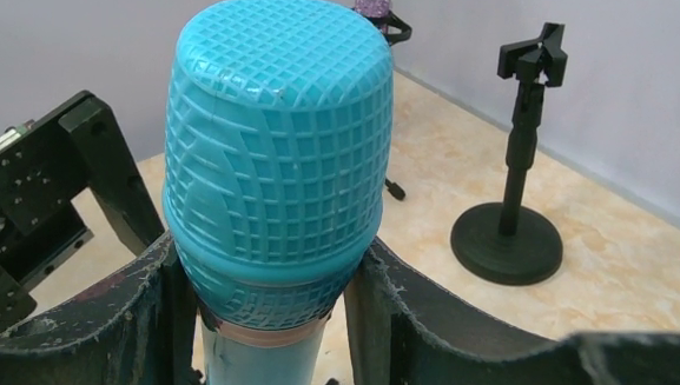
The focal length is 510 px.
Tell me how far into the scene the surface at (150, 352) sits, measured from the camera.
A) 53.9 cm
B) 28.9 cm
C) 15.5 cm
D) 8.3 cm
D
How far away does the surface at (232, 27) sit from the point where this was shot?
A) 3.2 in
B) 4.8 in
A
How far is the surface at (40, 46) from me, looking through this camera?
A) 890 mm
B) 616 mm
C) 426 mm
B
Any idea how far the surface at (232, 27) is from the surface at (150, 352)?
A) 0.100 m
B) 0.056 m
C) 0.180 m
B
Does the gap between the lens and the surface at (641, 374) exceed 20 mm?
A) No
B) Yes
B
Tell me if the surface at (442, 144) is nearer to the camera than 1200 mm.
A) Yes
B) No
A
